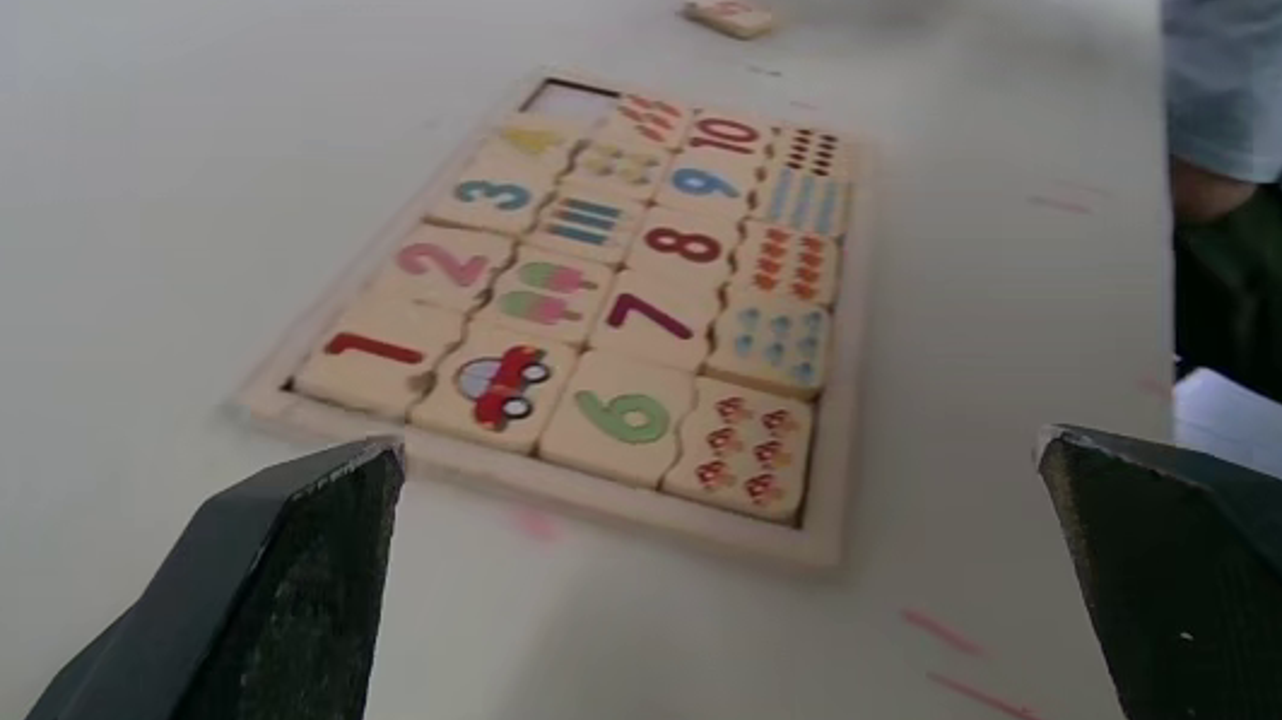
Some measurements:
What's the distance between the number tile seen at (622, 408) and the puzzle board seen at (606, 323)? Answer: approx. 3.0 cm
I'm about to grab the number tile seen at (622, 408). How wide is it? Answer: approx. 2.6 cm
